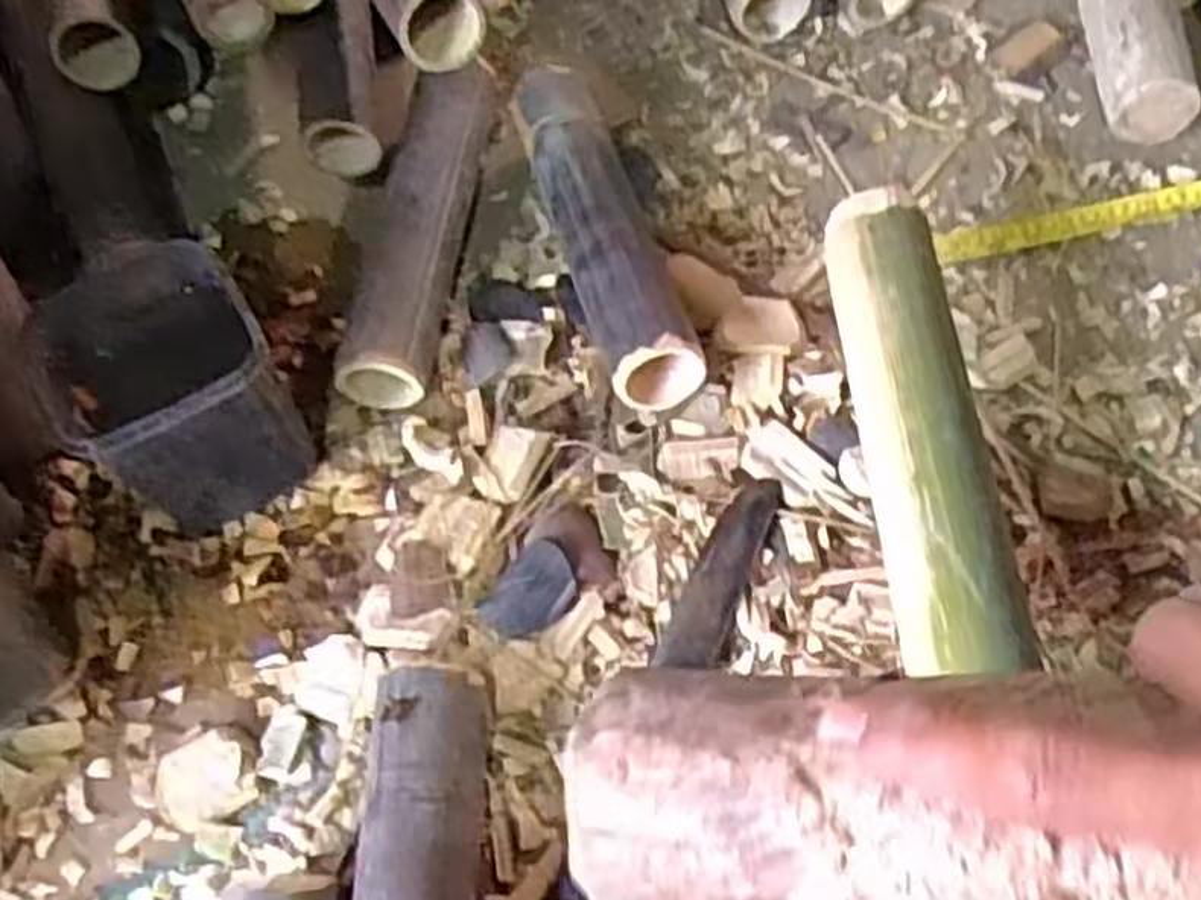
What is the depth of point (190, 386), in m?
0.61
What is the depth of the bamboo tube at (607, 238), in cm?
73.7
